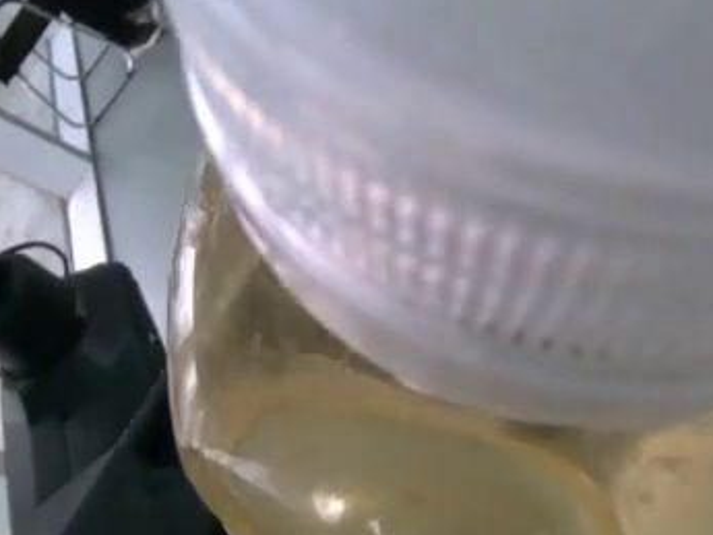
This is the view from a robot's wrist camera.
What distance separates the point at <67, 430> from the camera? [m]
0.531 m
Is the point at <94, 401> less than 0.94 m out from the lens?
yep
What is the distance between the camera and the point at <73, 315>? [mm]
582 mm
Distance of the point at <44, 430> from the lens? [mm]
537 mm
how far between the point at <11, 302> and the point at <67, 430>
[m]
0.109 m
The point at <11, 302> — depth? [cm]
53.7 cm
